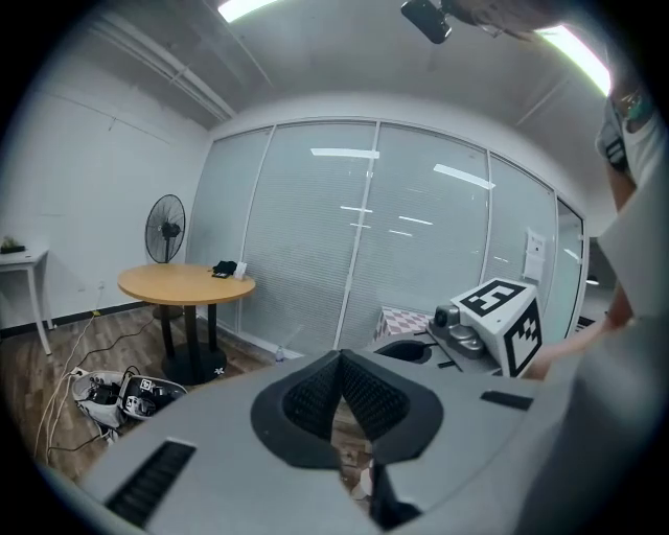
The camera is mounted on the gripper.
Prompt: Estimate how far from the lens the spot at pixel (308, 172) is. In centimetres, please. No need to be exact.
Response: about 126 centimetres

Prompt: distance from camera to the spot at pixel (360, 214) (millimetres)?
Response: about 1197 millimetres

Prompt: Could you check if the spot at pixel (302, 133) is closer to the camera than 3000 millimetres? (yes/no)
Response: yes

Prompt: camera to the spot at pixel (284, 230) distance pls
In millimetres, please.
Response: about 1325 millimetres

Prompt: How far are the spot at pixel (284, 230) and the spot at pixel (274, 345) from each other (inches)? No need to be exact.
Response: about 44 inches

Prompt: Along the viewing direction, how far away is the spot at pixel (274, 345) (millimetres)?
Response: about 1407 millimetres

